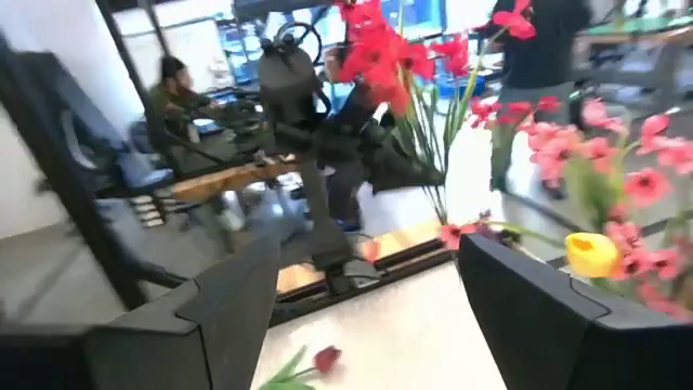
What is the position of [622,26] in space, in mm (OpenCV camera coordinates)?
(2282, -1363, 2865)

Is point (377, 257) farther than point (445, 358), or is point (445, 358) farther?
point (377, 257)

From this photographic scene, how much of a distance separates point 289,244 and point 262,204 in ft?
2.593

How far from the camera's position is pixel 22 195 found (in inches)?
135.97

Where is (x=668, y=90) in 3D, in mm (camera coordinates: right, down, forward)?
(2421, -759, 2603)

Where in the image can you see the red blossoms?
(373, 49)

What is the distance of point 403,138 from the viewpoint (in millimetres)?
394

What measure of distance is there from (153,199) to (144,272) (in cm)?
126.1

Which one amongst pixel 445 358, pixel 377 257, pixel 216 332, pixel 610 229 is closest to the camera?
pixel 216 332

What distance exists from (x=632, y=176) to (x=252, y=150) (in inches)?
61.71

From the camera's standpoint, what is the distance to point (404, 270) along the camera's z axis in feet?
2.574

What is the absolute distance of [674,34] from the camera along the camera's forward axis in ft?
7.993

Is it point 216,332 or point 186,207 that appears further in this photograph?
point 186,207

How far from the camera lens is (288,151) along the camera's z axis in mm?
428

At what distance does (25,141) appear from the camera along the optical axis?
48.7cm

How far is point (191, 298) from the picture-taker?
6.5 cm

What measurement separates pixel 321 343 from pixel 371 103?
48.8 centimetres

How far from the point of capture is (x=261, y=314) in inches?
3.43
